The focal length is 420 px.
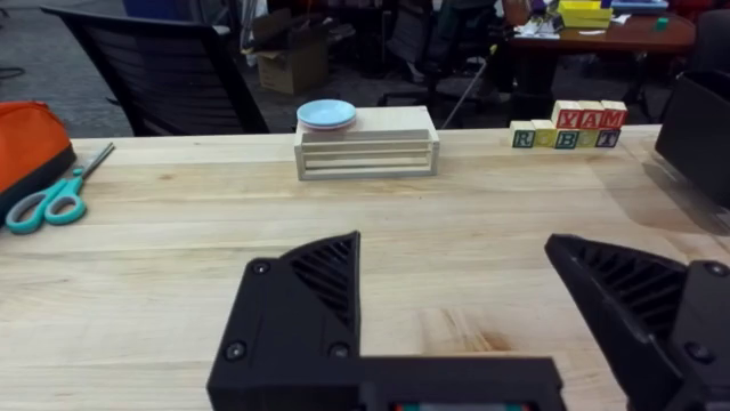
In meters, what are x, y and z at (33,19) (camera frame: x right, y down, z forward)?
(-4.075, -2.355, 5.162)

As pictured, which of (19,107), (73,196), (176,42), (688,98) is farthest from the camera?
(176,42)

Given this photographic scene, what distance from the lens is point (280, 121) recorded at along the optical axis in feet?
9.136

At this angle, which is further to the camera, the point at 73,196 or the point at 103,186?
the point at 103,186

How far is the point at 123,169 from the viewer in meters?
0.579

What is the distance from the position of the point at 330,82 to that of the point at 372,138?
2.912 m

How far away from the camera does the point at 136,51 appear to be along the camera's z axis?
2.917 ft

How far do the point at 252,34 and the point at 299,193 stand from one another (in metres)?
2.772

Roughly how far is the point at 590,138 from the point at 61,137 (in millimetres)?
752

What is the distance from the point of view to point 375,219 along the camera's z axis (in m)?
0.479

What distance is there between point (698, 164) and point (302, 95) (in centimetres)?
290.7

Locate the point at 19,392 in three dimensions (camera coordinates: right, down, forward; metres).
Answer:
(-0.259, 0.138, 0.315)

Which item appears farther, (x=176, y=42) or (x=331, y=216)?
(x=176, y=42)

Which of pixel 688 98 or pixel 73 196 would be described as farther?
pixel 73 196

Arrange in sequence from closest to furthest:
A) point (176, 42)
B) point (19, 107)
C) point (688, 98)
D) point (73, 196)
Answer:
point (688, 98) < point (73, 196) < point (19, 107) < point (176, 42)

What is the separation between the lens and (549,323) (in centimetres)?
35.8

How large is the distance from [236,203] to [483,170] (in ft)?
1.065

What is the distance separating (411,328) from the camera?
0.356 meters

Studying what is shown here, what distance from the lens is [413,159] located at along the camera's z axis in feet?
1.781

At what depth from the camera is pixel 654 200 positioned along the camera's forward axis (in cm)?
50.1

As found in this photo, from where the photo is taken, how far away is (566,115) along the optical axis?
1.905ft

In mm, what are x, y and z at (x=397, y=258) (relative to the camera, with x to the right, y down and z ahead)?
(37, 50, 425)

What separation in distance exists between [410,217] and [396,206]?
0.026m
